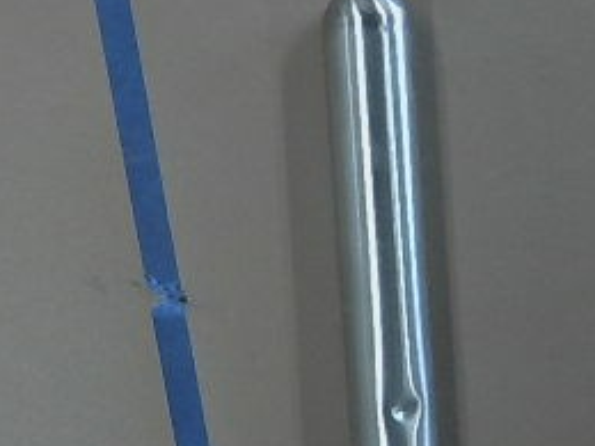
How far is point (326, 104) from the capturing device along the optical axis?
1.022ft

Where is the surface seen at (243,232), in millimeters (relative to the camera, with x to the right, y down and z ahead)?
(-16, 3, 314)

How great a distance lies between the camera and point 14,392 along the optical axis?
31.2cm

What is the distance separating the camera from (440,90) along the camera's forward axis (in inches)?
12.46

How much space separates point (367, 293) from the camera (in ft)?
1.012

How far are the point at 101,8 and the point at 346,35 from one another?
70 millimetres

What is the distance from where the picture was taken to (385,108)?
0.984 feet

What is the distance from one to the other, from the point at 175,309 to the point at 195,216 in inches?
1.13

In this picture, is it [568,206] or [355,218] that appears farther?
[568,206]

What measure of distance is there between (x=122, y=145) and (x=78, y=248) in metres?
0.033

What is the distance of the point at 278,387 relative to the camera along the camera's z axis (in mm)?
325

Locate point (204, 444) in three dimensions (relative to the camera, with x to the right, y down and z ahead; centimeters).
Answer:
(-2.8, 6.7, 32.4)

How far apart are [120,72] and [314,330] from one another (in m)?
0.097

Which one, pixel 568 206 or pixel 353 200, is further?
pixel 568 206

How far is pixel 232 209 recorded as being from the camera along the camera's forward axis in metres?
0.313

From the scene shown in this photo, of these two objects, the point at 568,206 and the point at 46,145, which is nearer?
the point at 46,145

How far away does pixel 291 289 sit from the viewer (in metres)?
0.320

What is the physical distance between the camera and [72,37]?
29.6cm

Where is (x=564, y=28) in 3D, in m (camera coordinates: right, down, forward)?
(0.078, -0.057, 0.319)

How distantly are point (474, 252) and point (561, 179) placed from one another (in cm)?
3.4

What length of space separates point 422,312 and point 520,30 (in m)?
0.087
